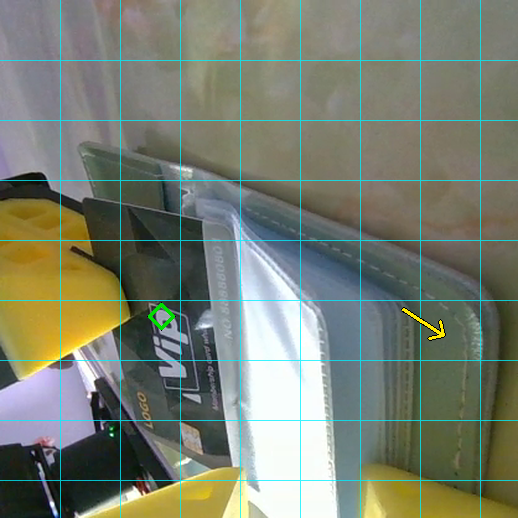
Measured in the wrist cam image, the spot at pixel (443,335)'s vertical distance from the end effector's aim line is 1.5 inches up.
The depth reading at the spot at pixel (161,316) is 5.4 inches.
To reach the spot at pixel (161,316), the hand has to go left.
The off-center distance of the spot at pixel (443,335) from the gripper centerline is 0.7 inches right.
